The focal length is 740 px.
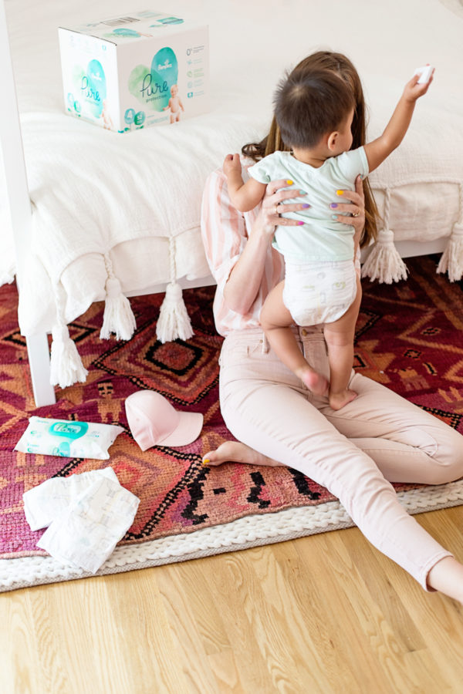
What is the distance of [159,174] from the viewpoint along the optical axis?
151cm

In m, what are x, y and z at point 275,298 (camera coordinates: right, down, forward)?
(0.08, -0.09, 1.40)

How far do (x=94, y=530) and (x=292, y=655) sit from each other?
1.33ft

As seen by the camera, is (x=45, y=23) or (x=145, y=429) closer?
(x=145, y=429)

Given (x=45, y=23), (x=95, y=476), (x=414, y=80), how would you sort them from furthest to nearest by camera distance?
(x=45, y=23), (x=95, y=476), (x=414, y=80)

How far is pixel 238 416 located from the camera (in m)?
1.44

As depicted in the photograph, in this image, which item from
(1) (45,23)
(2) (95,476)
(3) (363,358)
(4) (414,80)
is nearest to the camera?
(4) (414,80)

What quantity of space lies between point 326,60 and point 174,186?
15.5 inches

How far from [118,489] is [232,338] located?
393mm

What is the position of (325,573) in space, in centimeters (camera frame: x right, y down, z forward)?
(16, 40, 129)

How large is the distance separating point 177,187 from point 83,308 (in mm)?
315

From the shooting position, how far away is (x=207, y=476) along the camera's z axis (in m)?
1.47

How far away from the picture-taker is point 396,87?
1856 millimetres

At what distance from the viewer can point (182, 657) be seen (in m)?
1.15

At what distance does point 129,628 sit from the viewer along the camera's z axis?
119 centimetres

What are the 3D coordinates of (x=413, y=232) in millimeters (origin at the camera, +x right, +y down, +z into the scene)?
(420, -265, 1702)

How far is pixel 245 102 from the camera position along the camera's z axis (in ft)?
5.80

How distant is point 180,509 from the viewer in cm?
140

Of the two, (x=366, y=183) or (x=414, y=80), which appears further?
(x=366, y=183)

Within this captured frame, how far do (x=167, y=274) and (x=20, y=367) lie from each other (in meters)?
0.47

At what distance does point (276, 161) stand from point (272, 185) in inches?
1.7

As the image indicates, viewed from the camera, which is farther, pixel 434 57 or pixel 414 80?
pixel 434 57

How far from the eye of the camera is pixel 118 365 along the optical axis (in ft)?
5.89
